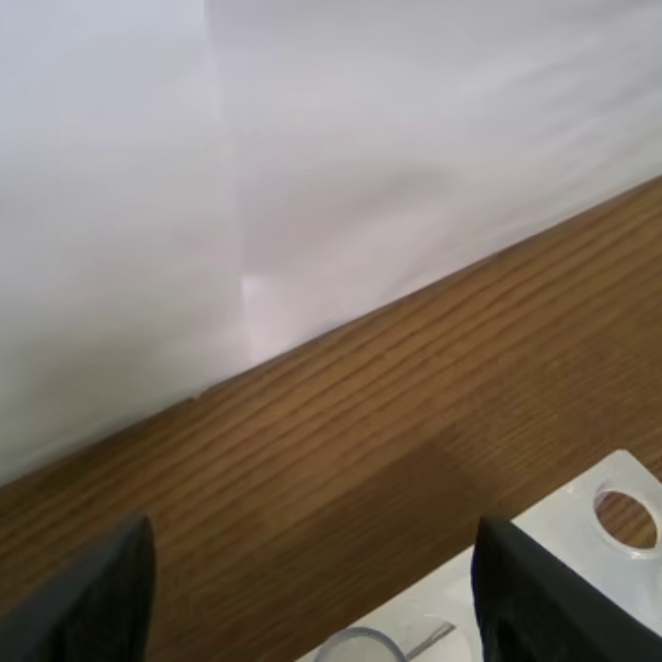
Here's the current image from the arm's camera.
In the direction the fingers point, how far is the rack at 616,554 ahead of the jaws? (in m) 0.039 m
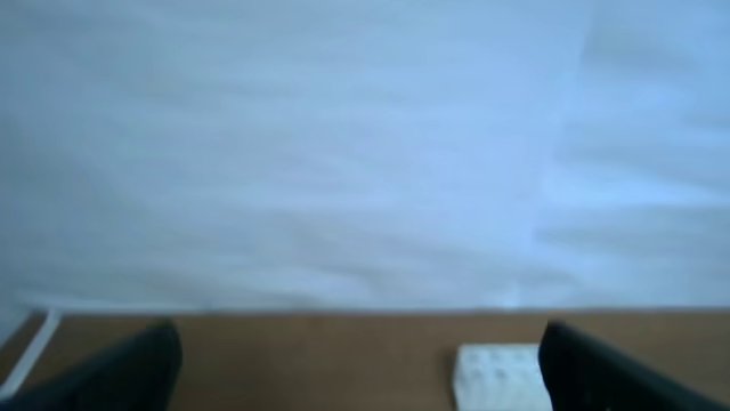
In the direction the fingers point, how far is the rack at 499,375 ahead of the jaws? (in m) 0.250 m
